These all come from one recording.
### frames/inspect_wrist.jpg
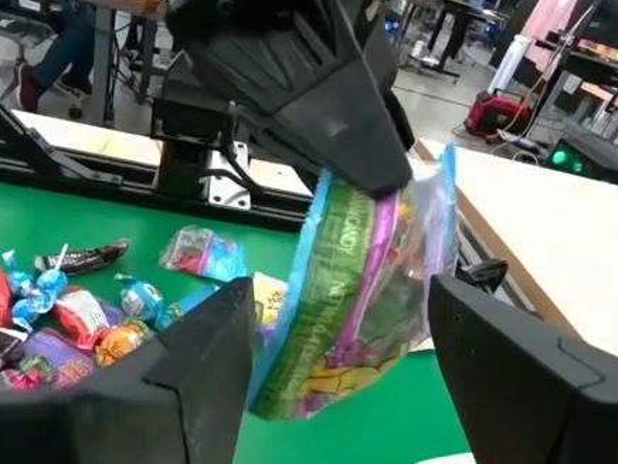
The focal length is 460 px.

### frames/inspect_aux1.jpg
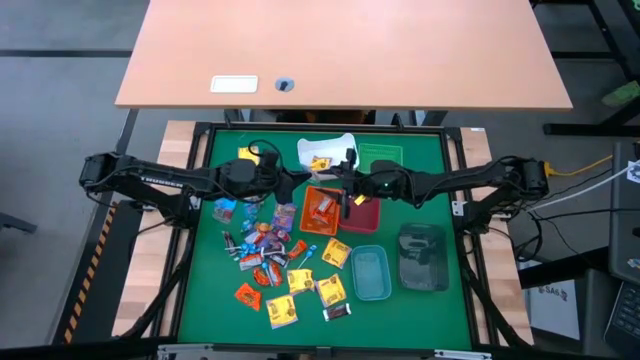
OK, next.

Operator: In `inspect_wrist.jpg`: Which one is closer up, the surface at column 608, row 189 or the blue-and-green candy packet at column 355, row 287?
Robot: the blue-and-green candy packet at column 355, row 287
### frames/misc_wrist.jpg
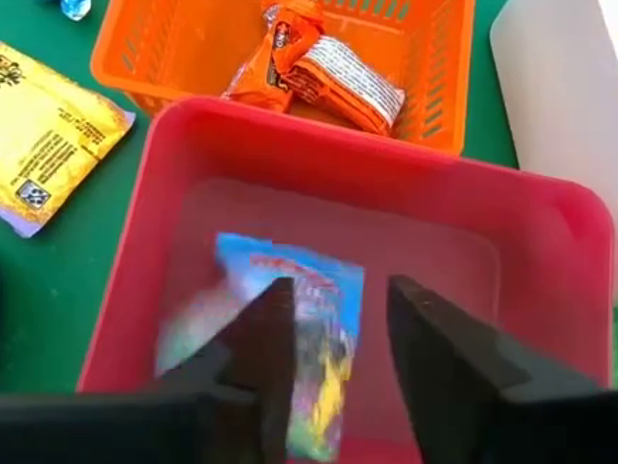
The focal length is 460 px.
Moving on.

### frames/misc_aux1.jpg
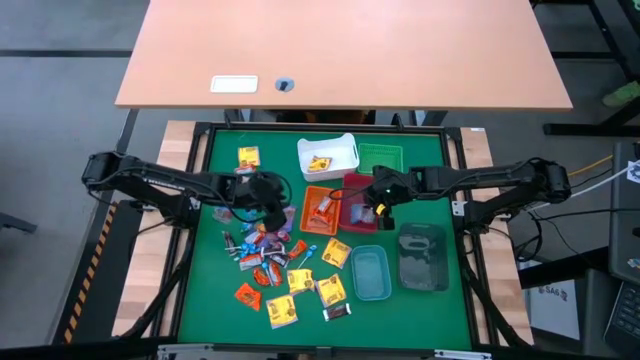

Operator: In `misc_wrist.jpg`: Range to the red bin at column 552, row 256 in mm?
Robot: 211 mm
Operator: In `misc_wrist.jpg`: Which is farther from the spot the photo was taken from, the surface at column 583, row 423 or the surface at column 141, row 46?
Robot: the surface at column 141, row 46
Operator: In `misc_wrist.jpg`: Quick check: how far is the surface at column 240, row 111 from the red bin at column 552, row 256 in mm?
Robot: 152 mm
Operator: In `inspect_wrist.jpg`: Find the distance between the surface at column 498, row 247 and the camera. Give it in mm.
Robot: 671 mm
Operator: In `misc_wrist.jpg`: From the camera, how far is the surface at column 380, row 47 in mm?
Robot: 257 mm
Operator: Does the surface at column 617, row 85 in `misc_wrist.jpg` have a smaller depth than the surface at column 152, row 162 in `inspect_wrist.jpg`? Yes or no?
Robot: yes
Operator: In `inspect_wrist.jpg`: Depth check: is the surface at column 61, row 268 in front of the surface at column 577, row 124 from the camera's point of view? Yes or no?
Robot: yes
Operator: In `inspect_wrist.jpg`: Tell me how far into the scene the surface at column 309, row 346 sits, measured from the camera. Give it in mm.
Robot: 110 mm
